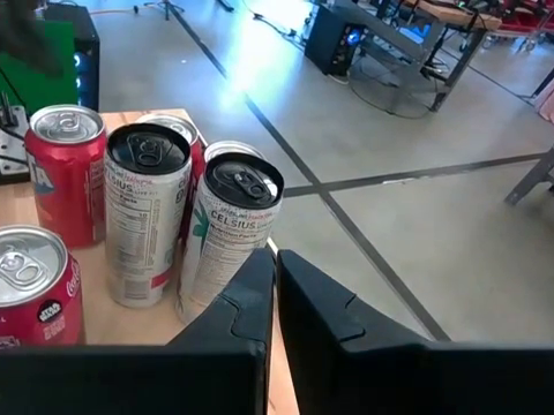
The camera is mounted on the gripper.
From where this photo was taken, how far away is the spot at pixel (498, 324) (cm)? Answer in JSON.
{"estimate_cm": 180.0}
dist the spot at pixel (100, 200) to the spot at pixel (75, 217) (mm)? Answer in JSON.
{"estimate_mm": 26}
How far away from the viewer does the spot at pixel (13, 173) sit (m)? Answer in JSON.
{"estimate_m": 0.546}
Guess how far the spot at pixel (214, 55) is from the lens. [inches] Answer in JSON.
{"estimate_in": 123.0}
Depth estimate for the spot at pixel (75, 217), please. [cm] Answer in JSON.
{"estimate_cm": 31.1}
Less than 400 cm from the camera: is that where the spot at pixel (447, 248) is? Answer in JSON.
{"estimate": true}
